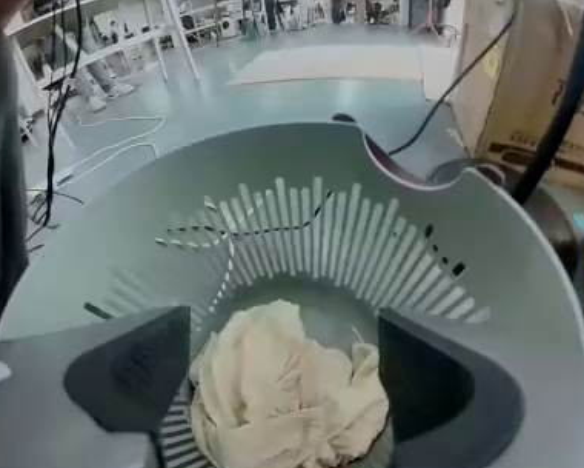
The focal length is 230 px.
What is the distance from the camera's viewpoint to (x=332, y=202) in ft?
0.84

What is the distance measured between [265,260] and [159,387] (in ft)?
0.96

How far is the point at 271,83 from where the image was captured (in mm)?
1111

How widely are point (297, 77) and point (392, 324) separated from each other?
138.0 cm

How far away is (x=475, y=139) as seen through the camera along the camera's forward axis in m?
0.52

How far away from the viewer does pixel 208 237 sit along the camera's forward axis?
0.922 ft

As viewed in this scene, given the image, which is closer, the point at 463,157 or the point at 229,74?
the point at 463,157

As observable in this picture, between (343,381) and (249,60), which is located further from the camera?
(249,60)

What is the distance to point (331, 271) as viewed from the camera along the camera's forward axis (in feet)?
1.18

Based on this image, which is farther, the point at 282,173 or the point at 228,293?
the point at 228,293

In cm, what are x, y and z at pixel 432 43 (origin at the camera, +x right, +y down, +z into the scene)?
(137.4, -171.8, 158.6)

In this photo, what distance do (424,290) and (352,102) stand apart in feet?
2.87

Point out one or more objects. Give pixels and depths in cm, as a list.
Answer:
- cream cloth [288,394]: 26.8 cm

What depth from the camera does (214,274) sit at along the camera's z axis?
0.34 m

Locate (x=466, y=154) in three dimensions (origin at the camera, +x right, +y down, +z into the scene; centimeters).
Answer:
(51.8, -21.5, 57.8)

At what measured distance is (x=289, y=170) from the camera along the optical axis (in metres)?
0.23

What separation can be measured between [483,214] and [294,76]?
1.34m

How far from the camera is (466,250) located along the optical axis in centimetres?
15.7
